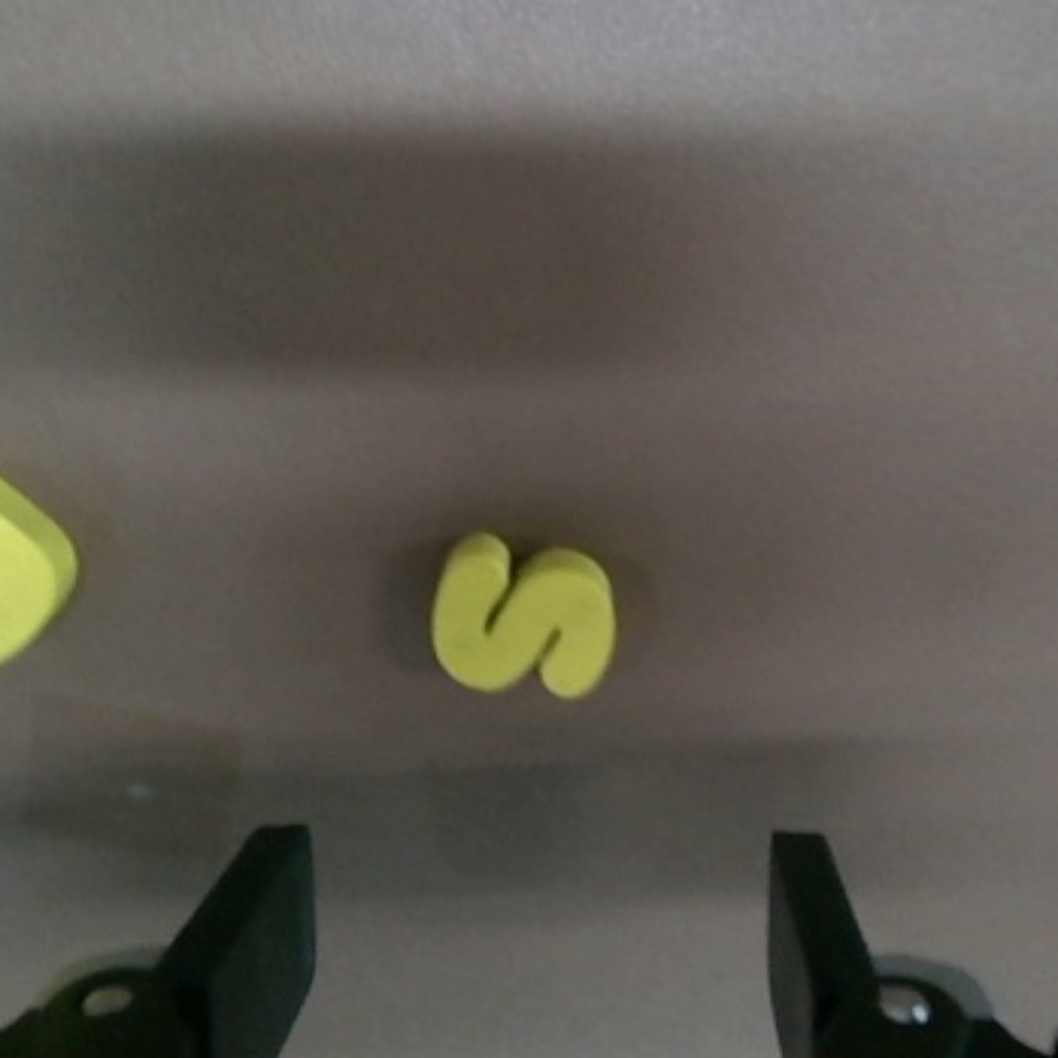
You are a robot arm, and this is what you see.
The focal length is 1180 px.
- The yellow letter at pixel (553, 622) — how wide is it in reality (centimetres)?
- 1.7 cm
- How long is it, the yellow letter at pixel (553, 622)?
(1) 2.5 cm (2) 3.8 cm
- (1) 2.5 cm
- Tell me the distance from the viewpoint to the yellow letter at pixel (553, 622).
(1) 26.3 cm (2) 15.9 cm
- (2) 15.9 cm
